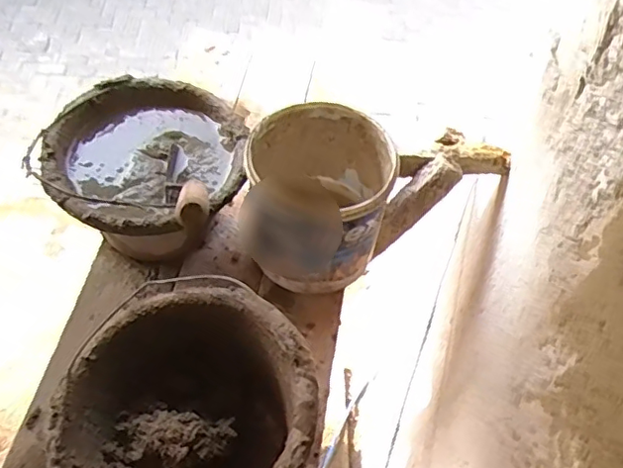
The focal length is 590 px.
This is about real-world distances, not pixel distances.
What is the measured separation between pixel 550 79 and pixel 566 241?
28.4 centimetres

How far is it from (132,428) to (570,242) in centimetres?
58.8

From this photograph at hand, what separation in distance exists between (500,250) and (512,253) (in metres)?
0.062

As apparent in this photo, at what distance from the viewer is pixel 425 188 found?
103.5 centimetres

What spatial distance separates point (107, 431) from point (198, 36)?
0.719m

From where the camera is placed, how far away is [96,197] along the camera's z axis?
0.686m

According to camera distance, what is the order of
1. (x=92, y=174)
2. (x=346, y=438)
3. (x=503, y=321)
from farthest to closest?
(x=346, y=438), (x=503, y=321), (x=92, y=174)

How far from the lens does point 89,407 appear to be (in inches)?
22.82

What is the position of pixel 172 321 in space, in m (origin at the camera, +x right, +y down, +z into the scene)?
(-0.148, 0.093, 0.621)

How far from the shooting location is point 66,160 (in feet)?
2.397

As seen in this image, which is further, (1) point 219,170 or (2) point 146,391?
(1) point 219,170

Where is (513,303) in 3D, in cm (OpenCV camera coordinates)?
(32.2, 11.1, 94.4)

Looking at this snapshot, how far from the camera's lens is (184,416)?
1.959 ft

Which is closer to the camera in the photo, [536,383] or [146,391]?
[146,391]

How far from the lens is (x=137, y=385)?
634 mm

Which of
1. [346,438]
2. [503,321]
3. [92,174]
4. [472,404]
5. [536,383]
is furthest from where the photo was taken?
[346,438]

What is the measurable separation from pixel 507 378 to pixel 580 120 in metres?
0.410

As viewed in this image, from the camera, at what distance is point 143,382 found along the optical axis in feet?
2.094

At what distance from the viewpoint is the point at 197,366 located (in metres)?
0.662

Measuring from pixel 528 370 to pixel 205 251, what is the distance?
498mm

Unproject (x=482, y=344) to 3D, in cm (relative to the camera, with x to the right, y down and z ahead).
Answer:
(31.5, 20.5, 108.7)

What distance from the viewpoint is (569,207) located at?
0.796 meters
